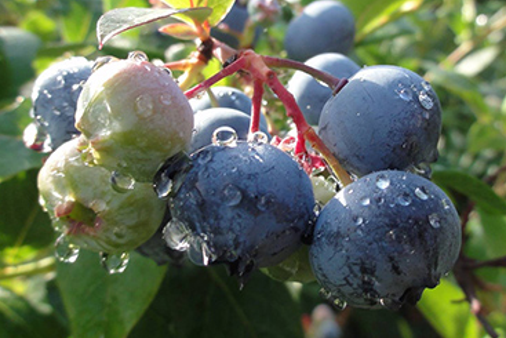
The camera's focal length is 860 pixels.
- Verify: point 137,283 has smaller depth from the camera than the cluster of blueberry at 253,178. Answer yes or no.
- no
- Verify: the sunlit leaf at 139,20 has smaller depth from the camera than the green leaf at 105,306. Answer yes or no.
- yes
- Verify: the blueberry at 385,240 has smaller depth from the camera than point 306,29. Answer yes or no.
- yes
- From this vantage point, how far off is the unripe green blueberry at 97,203 (centimeters)?
- Close to 9.1 centimeters.
- What's the distance from my viewpoint to the red stem at 302,68 (centimeters)?
- About 9.7 centimeters.
- What's the camera depth reading for point 286,228 (centimeters)?
- Approximately 8.6 centimeters.
- How far away from the viewer does point 389,297 sit (centimeters)?
- Somewhere near 8.5 centimeters.
